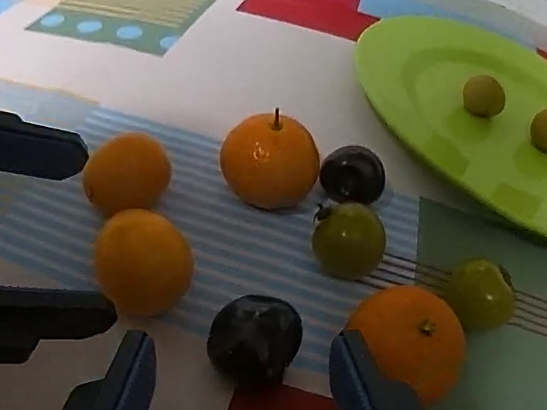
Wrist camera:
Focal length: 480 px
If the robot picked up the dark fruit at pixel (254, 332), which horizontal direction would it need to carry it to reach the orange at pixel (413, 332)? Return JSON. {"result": "right"}
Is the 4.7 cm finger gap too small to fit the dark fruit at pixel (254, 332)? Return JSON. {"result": false}
